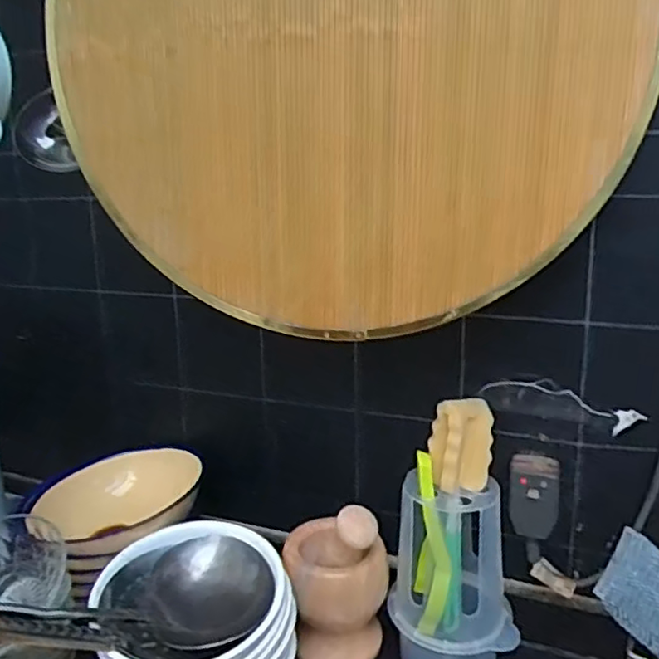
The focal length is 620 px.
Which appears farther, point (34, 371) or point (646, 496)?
point (34, 371)

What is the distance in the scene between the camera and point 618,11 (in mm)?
426

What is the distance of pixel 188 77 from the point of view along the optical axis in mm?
476

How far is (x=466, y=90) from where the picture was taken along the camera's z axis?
0.450m

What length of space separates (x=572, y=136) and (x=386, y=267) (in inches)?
6.57

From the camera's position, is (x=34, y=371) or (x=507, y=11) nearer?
(x=507, y=11)

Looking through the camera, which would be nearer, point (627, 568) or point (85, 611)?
point (627, 568)

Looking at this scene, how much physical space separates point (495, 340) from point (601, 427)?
120 mm

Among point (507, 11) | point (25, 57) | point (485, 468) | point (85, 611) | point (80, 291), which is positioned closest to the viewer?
point (507, 11)

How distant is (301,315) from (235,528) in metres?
0.235

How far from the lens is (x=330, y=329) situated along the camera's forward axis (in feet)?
1.701

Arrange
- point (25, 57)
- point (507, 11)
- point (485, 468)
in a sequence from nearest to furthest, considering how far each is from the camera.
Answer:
1. point (507, 11)
2. point (485, 468)
3. point (25, 57)

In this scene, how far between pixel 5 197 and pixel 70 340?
0.215m

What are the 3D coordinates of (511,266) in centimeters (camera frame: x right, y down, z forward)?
(14.0, -4.9, 48.1)

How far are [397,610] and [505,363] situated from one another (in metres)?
0.254

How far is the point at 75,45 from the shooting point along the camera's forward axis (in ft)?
1.557

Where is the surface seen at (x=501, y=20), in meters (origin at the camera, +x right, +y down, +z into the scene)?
(0.124, -0.222, 0.436)

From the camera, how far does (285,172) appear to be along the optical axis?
1.593 ft

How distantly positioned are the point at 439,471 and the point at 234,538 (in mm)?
201

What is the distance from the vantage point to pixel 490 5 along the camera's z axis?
434mm

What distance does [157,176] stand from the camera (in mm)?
496

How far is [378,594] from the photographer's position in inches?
24.29

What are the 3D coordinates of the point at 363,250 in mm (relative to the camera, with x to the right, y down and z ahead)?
(27, -64, 495)
